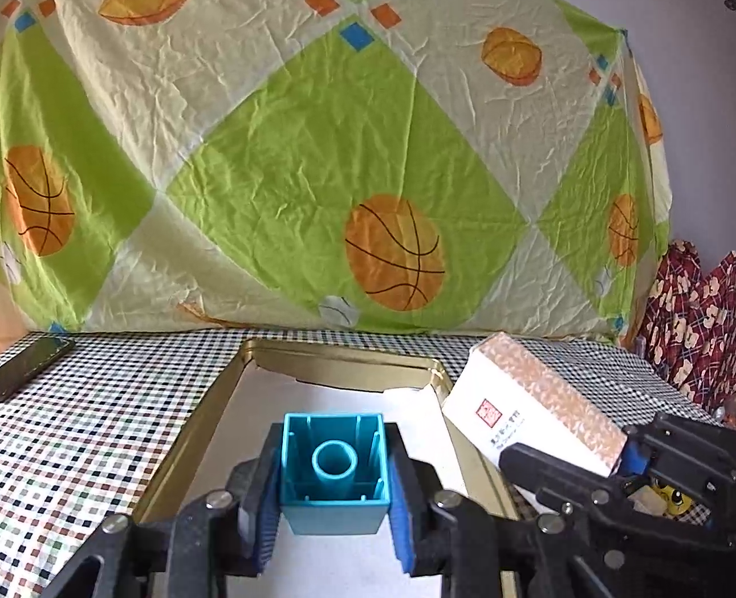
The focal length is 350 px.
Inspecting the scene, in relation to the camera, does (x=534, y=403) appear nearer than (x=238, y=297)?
Yes

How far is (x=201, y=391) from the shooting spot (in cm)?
31.2

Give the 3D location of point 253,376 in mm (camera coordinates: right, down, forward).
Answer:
(-111, 74, 319)

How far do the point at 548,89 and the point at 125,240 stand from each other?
716 mm

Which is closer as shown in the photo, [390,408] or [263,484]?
[263,484]

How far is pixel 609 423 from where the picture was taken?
0.364 ft

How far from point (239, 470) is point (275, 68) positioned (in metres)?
0.447

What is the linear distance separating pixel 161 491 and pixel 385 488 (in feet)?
0.450

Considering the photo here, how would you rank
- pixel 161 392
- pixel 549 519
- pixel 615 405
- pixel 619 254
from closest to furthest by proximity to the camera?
pixel 549 519, pixel 161 392, pixel 615 405, pixel 619 254

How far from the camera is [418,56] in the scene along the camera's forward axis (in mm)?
409

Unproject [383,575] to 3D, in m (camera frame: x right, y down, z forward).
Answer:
(0.013, 0.149, 0.146)

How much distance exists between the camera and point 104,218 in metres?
0.351

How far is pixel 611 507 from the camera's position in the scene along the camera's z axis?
3.06 inches

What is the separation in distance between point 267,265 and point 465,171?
31.2 cm

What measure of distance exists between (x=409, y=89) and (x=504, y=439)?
1.491 feet

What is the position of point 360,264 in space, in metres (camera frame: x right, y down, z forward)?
(-0.010, -0.046, 0.465)

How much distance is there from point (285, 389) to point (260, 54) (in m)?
0.408

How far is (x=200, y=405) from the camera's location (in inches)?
8.27

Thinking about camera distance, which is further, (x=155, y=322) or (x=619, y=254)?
(x=619, y=254)

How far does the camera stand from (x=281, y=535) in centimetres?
16.3

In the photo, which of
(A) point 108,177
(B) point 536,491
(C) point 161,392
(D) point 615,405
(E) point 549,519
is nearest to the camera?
(E) point 549,519

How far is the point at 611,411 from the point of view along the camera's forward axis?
0.378 m

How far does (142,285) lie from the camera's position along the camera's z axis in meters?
0.396
